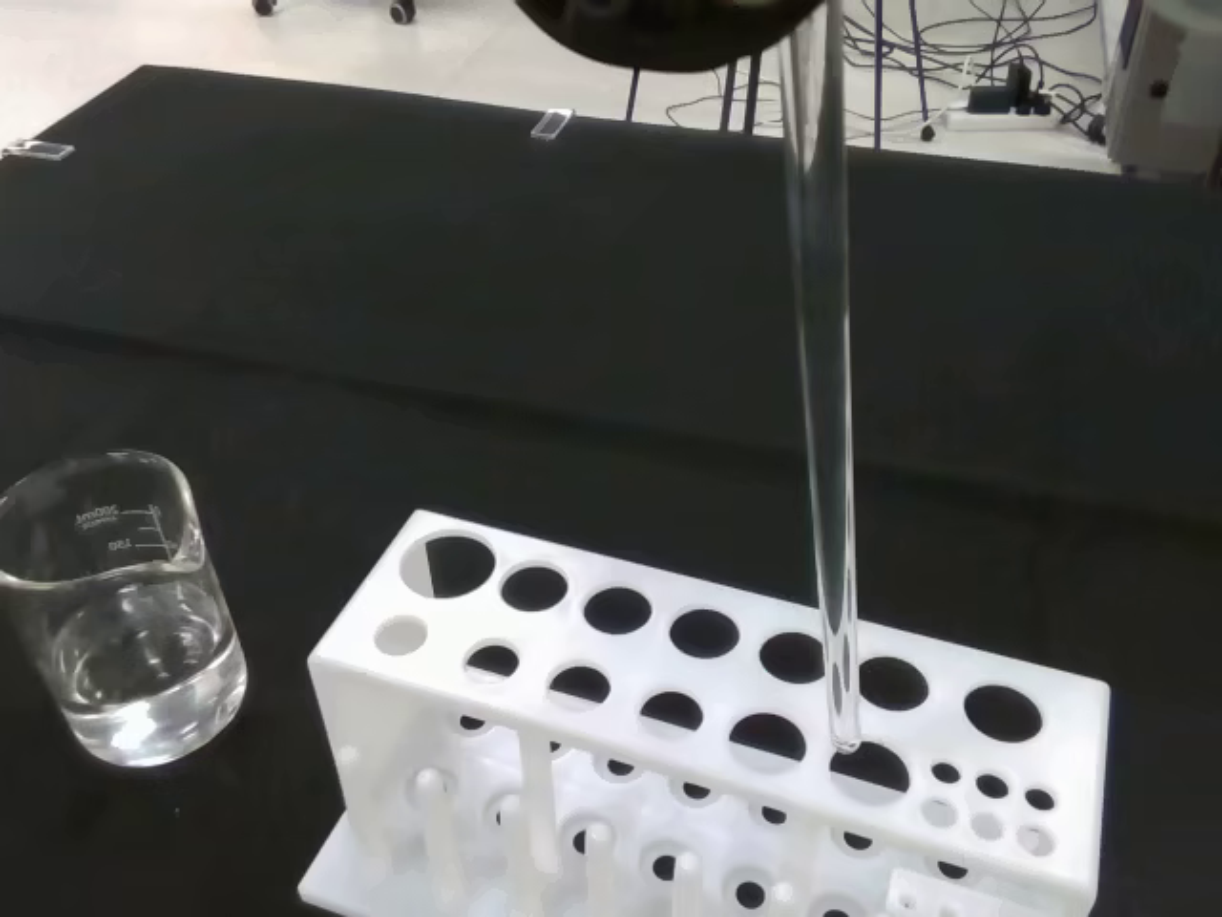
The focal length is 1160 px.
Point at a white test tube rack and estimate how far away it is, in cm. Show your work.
Pixel: (587, 734)
Endpoints: (323, 711), (1105, 744)
Apparent size = sqrt((1105 - 323)**2 + (744 - 711)**2) = 783 px
Actual size ~ 23.2 cm
Distance from the camera = focal length * actual size / apparent size = 1160 * 23.2 / 783 = 34.4 cm
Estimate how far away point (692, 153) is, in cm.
80.0
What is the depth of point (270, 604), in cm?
49.2
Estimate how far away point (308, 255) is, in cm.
70.8
